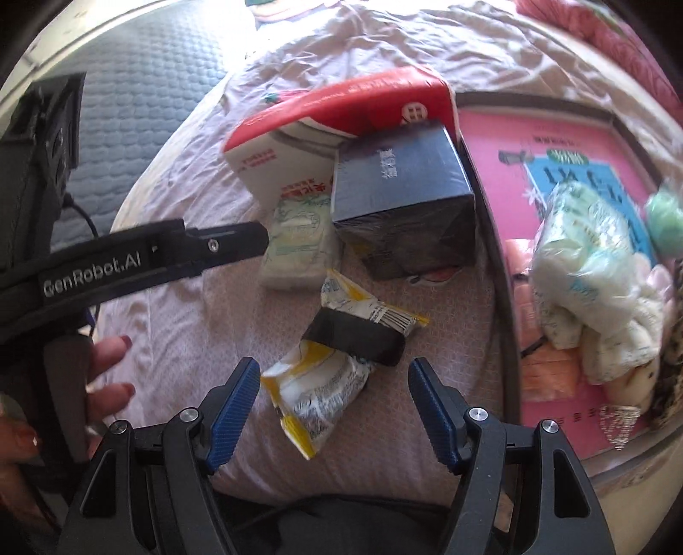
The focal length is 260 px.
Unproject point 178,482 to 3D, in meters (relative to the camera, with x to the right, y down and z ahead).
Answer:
(-0.040, 0.048, 0.044)

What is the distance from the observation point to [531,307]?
4.27 inches

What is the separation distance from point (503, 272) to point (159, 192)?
48.2 centimetres

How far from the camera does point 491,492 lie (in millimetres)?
41

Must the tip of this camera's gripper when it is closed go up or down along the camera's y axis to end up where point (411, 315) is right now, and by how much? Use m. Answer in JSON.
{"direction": "up", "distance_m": 0.024}

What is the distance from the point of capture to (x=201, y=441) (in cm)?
6.5

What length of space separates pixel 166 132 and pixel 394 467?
0.88 meters

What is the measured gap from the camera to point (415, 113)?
13.6 centimetres

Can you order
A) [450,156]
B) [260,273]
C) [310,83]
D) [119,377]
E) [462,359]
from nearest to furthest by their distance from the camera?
[450,156], [462,359], [260,273], [119,377], [310,83]

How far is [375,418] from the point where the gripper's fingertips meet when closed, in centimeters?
4.6

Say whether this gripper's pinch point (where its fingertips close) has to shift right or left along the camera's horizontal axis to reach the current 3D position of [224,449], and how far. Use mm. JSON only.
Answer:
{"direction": "left", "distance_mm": 38}

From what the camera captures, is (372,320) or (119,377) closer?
(372,320)

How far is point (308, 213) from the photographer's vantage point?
0.626 ft

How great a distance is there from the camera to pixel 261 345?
0.606 feet

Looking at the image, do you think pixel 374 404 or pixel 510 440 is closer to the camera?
pixel 510 440

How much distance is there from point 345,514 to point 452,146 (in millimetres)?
232

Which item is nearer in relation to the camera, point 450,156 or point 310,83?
point 450,156

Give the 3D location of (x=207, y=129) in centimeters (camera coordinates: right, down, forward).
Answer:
(-24.9, -31.6, 39.5)

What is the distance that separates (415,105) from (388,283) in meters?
0.12

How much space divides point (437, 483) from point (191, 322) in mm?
237

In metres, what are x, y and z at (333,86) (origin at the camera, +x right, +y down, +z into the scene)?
(-0.003, -0.164, 0.163)

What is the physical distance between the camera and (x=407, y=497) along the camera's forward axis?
0.414ft

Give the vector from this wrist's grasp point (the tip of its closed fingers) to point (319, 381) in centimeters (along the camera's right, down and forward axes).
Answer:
(-1.0, 1.1, 0.7)

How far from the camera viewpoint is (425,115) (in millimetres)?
135

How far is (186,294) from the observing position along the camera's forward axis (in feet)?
0.77

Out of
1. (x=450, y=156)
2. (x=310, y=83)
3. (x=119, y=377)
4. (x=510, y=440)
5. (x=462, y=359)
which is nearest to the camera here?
(x=510, y=440)

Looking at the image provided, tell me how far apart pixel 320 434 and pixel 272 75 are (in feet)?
2.09
